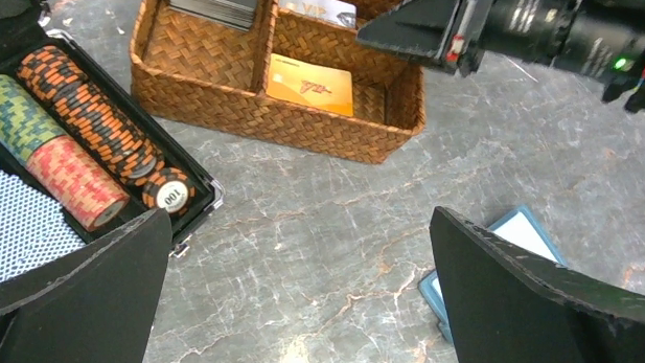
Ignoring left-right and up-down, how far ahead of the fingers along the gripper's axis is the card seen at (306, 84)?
About 269 millimeters.

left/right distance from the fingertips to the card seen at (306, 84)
4 millimeters to the right.

